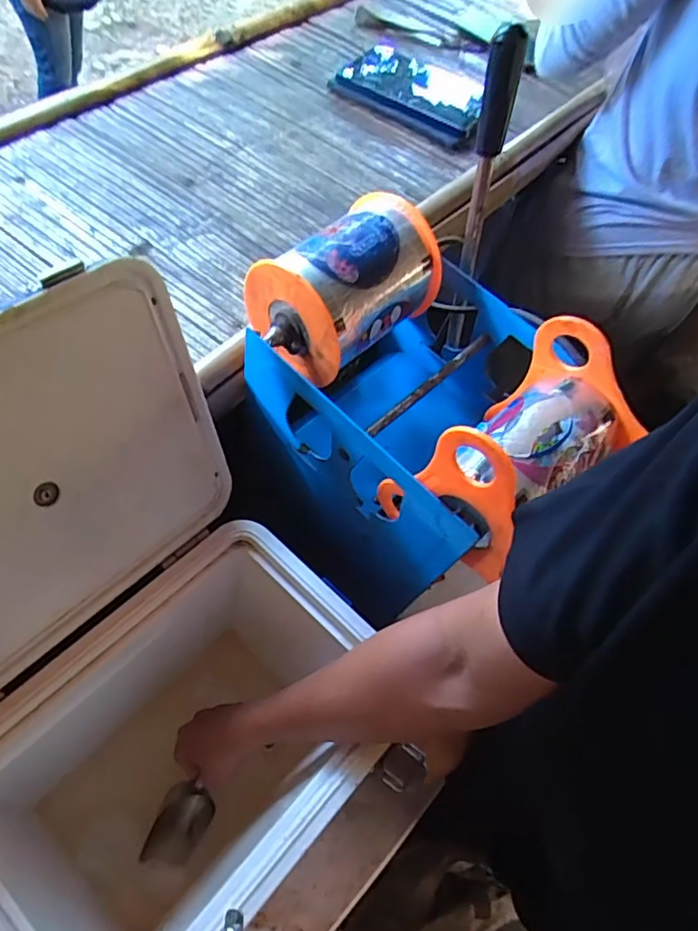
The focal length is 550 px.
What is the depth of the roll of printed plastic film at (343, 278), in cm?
49.0
